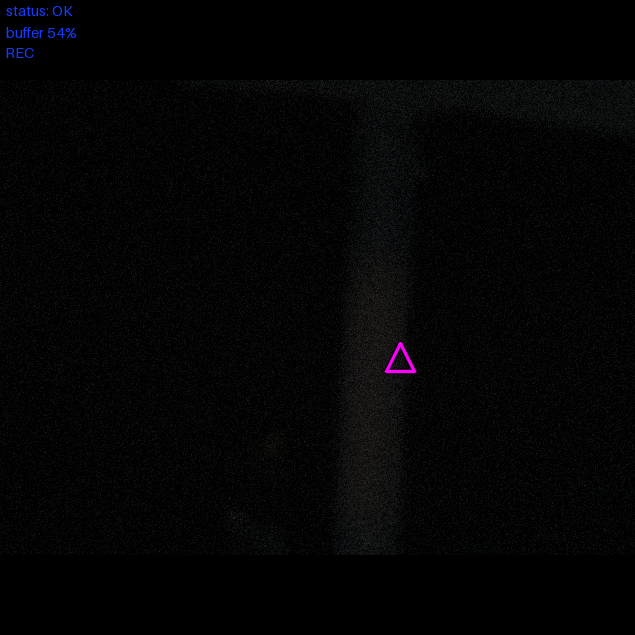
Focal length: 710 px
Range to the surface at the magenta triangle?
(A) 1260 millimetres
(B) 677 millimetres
B
